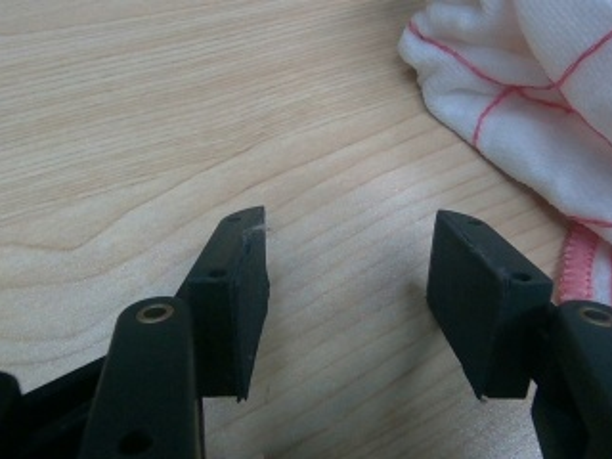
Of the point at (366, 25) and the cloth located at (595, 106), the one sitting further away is the point at (366, 25).
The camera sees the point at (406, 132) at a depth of 13.6 centimeters.
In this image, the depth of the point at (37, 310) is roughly 10.7 centimeters.
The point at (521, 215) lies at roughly 12.1 centimeters from the camera.
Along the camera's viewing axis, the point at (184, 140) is 13.5 centimeters out.
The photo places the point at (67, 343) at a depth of 10.3 centimeters.
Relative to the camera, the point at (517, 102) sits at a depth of 12.3 centimeters.
